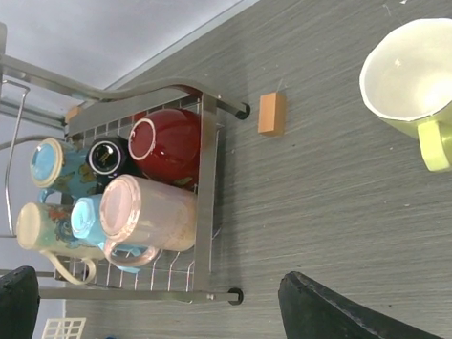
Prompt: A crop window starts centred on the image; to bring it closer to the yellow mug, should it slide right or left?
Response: right

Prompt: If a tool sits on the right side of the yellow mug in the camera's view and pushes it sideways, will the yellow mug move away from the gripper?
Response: no

